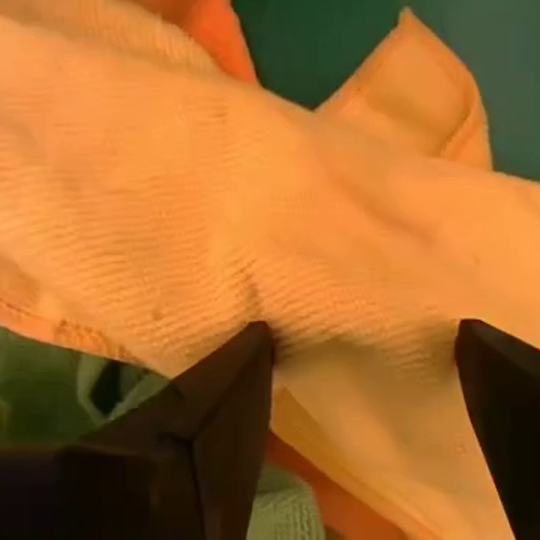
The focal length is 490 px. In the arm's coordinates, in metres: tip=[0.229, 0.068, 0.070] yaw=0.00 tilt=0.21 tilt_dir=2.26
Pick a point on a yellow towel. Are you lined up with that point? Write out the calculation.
Yellow towel: at (354, 353)
Spot straight below the gripper: (363, 346)
Error right in the picture ≈ -0.002 m
Error up in the picture ≈ -0.003 m
Picture right, in the arm's axes = (cos(yaw), sin(yaw)) = (cos(0.00), sin(0.00)) = (1.000, 0.000)
Picture up, in the arm's axes = (-sin(yaw), cos(yaw)) = (0.000, 1.000)
Move = error right × picture right + error up × picture up = -0.002 × (1.000, 0.000) + (-0.003) × (0.000, 1.000) = (-0.002, -0.003) m
Target = tip + move = (0.229, 0.068) + (-0.002, -0.003) = (0.227, 0.065) m
Distance to move = √((-0.002)² + (-0.003)²) = 0.004 m
Lined up (within 0.02 m)? 0.004 < 0.02, so yes
